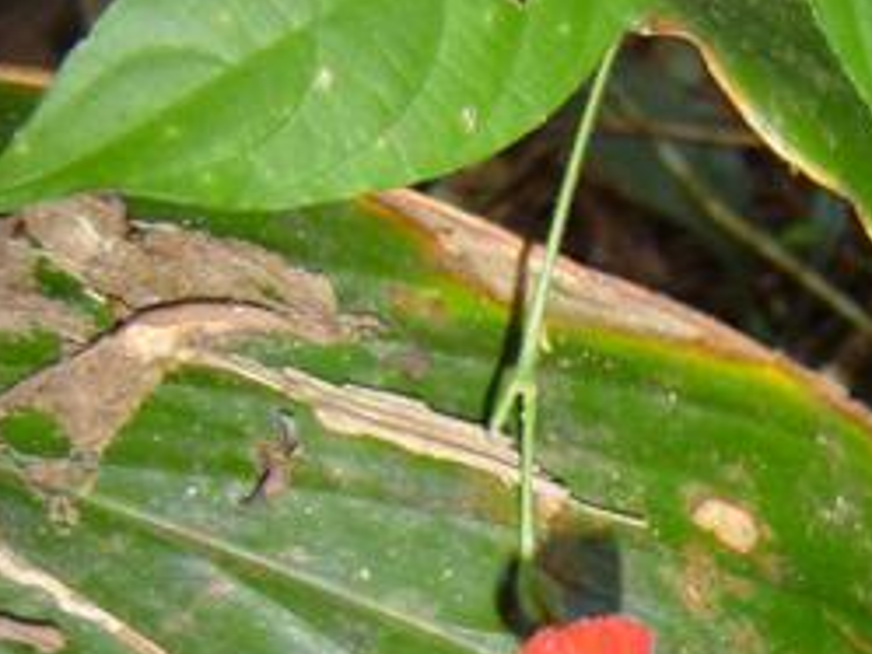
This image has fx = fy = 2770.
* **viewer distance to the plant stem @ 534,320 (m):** 0.30
